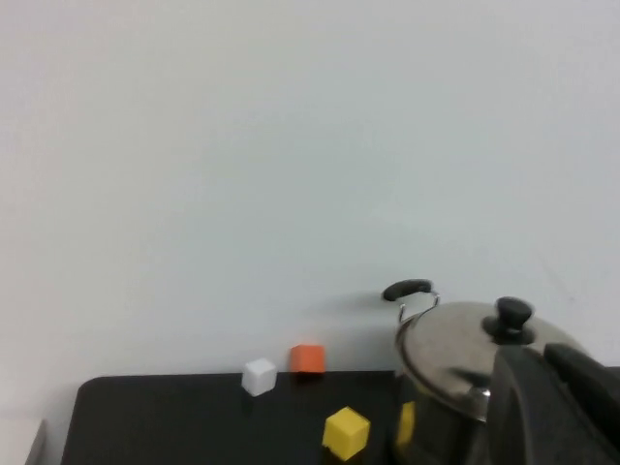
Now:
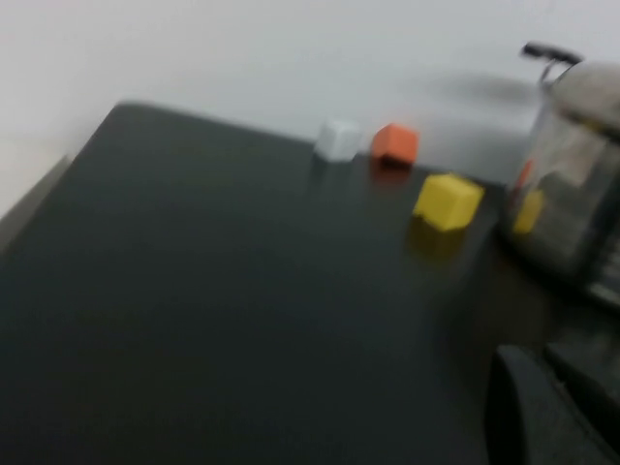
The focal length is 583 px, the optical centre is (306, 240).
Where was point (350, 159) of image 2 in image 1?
[272, 387]
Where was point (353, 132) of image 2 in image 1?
[269, 370]
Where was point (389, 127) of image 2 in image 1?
[299, 348]
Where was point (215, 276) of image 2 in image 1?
out of view
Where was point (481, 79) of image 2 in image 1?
[364, 300]
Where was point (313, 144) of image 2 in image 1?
[240, 377]
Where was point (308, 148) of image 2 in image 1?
[237, 382]
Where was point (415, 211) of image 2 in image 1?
[323, 444]
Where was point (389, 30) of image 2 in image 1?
[285, 283]
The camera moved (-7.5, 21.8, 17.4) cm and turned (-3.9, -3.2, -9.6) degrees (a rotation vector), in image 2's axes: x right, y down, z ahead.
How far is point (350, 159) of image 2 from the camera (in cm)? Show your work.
Match in image 1: (272, 387)
Lens distortion: small
Without the rotation = (272, 387) rotated by (3.9, 3.2, 9.6) degrees = (284, 340)
Parallax in y = 340 - 159 = 181 px
Pixels from centre = 340 - 240 = 100 px
Depth = (focal length * move down - pixels from centre * move ahead) / parallax = (583 * 21.8 - 100 * 17.4) / 181 = (12709.4 - 1740) / 181 = 10969.4 / 181 = 60.6 cm
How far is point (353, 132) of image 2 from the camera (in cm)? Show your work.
Match in image 1: (269, 370)
Lens distortion: small
Without the rotation = (269, 370) rotated by (3.9, 3.2, 9.6) degrees = (284, 324)
Parallax in y = 324 - 132 = 192 px
Pixels from centre = 324 - 240 = 84 px
Depth = (focal length * move down - pixels from centre * move ahead) / parallax = (583 * 21.8 - 84 * 17.4) / 192 = (12709.4 - 1461.6) / 192 = 11247.8 / 192 = 58.6 cm
